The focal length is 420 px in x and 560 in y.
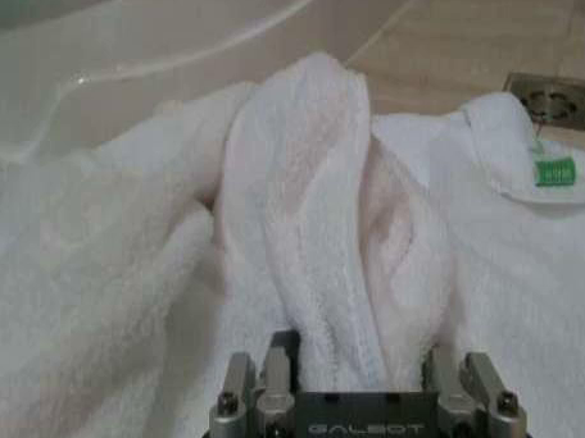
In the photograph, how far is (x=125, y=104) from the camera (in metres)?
0.453

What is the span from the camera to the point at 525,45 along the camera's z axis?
1.857ft

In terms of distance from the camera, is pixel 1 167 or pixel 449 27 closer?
pixel 1 167

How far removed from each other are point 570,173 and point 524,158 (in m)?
0.036

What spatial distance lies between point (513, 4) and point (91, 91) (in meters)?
0.642

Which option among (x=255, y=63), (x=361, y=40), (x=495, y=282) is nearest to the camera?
(x=495, y=282)

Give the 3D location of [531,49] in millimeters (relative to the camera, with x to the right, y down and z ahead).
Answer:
(338, -180, 554)

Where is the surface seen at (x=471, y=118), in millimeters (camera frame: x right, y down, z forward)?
(170, -72, 380)

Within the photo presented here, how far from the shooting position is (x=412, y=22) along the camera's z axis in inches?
27.11

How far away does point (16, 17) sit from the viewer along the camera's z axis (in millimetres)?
406

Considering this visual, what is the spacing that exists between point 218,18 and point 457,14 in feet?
1.409

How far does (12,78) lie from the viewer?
42.2 centimetres

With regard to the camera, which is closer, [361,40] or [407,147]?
[407,147]

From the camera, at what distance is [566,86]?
0.475 m

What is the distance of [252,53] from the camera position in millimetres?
495

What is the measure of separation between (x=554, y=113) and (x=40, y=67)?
1.774ft

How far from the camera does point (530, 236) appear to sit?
295mm

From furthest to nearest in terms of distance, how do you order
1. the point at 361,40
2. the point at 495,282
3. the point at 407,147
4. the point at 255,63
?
the point at 361,40
the point at 255,63
the point at 407,147
the point at 495,282

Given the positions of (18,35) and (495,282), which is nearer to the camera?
(495,282)

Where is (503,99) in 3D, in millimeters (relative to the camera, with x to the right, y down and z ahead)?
(200, -86, 376)

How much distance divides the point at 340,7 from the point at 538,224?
1.272ft

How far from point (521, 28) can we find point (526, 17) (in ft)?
0.134

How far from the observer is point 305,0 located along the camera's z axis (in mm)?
531
